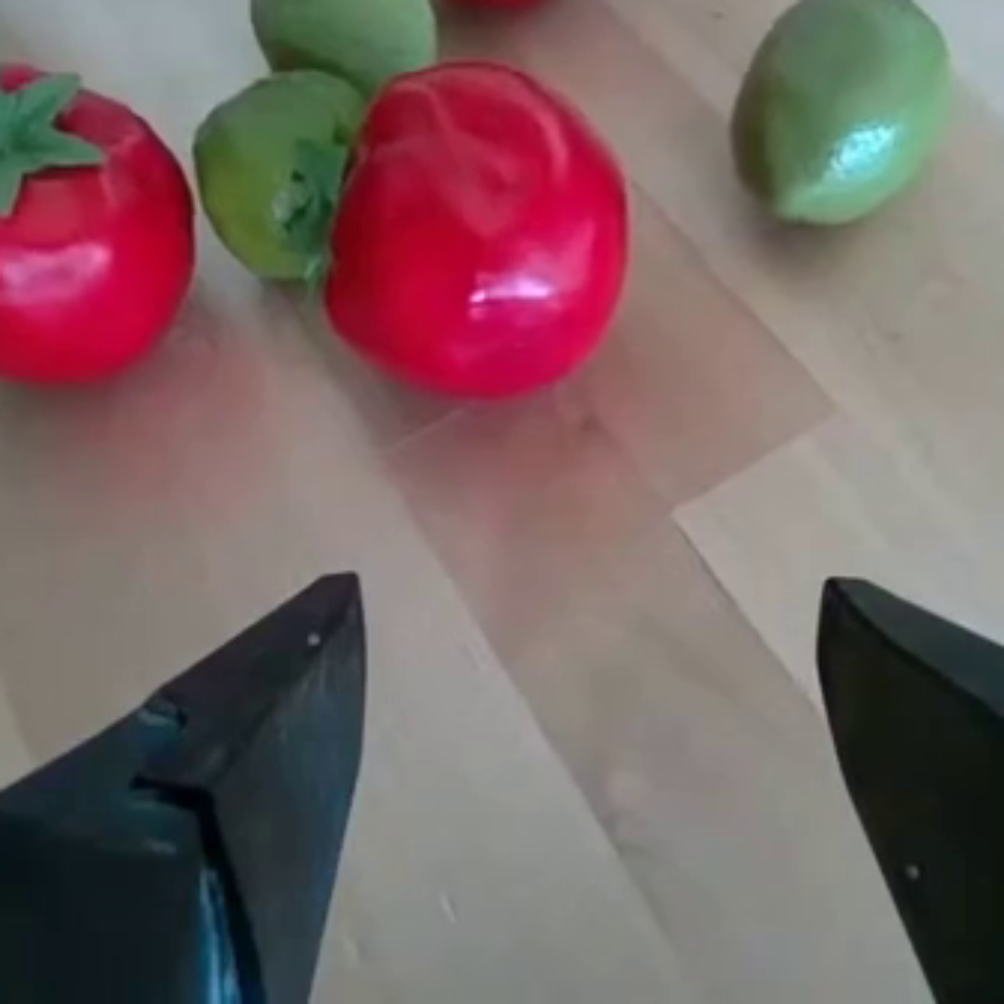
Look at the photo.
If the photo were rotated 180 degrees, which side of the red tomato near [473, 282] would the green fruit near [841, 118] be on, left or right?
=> left
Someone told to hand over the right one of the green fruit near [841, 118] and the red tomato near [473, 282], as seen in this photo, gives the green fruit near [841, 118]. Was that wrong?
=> no
